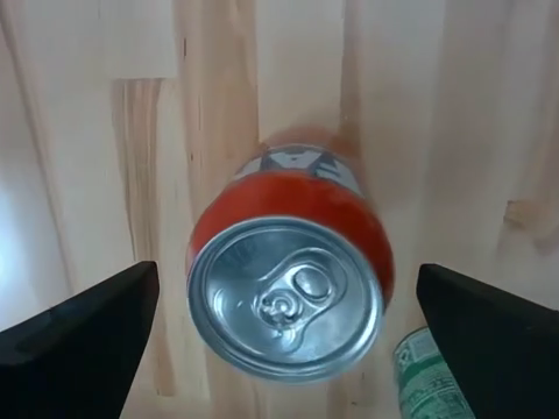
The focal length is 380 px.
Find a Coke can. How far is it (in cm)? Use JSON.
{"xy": [291, 278], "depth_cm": 9.8}
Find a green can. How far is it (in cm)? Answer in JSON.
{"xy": [431, 397], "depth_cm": 18.7}
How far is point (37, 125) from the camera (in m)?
0.228
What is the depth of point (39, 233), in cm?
25.7
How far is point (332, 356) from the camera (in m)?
0.104
